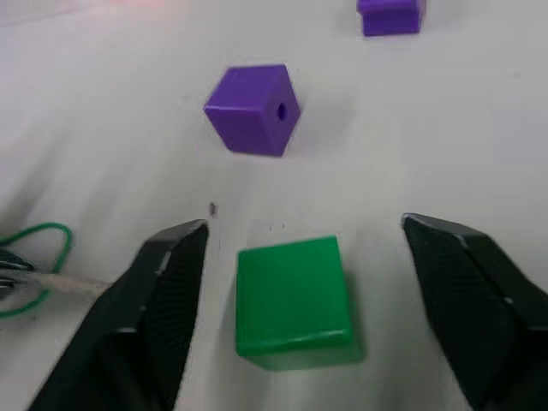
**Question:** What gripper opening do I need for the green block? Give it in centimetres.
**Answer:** 3.1 cm

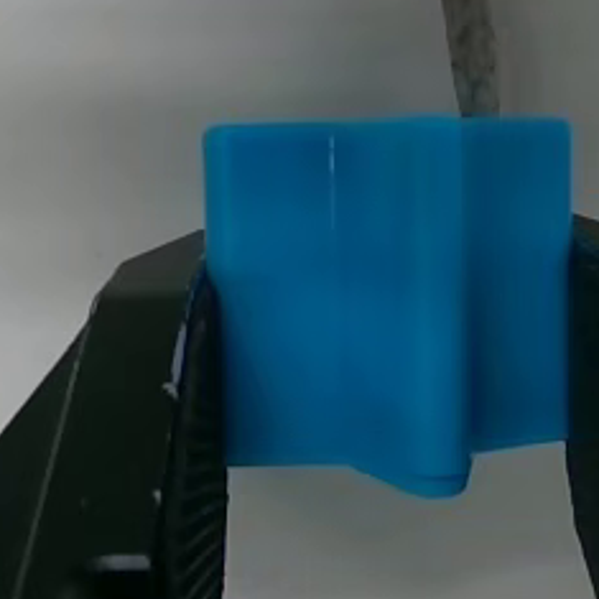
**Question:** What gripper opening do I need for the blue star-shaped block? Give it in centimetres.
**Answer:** 2.9 cm

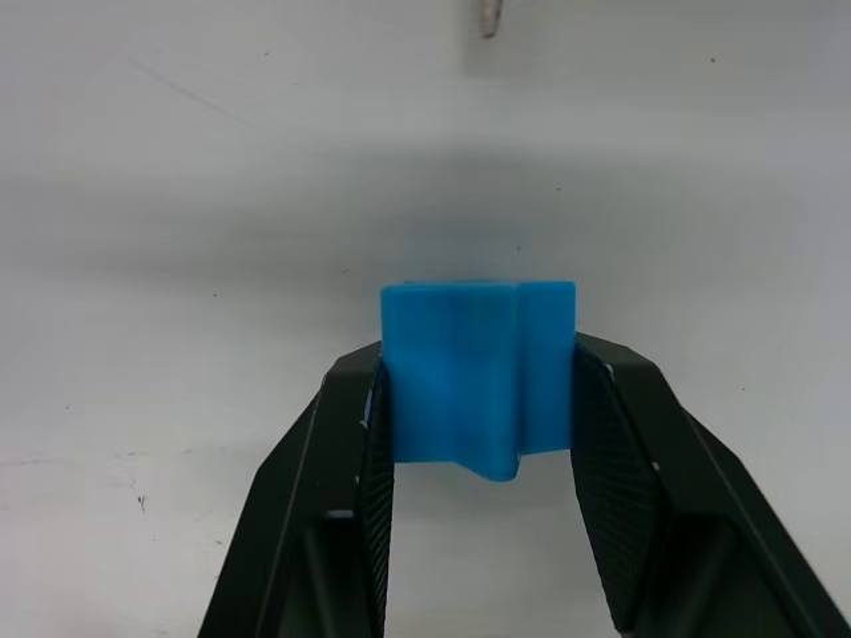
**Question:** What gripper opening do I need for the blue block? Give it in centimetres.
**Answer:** 2.9 cm

